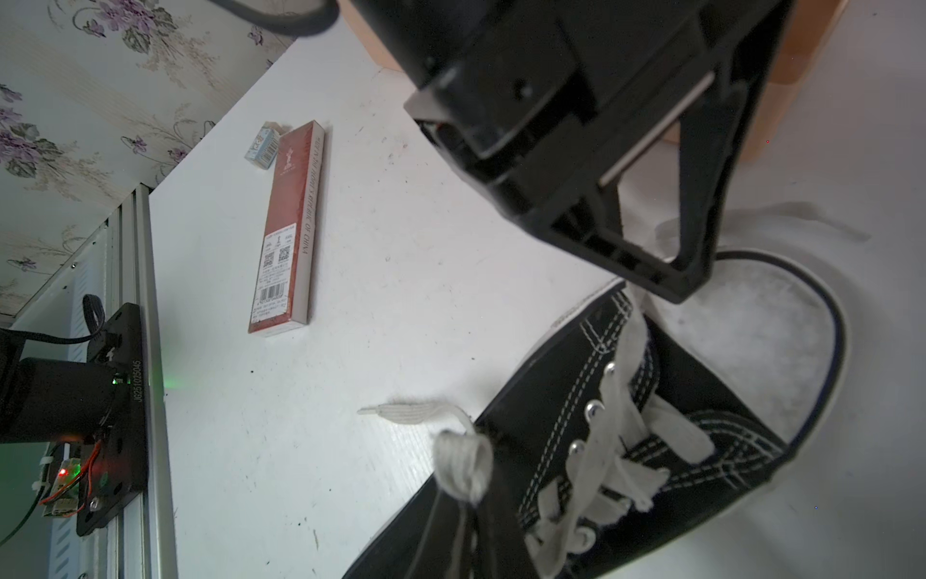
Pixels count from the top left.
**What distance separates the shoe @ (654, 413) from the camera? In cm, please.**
Roughly 11.7 centimetres.

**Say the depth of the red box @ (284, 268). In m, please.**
Roughly 0.258 metres.

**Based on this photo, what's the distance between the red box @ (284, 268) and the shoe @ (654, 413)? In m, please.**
Roughly 0.260 metres.

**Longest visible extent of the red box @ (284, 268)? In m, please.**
Roughly 0.191 metres.

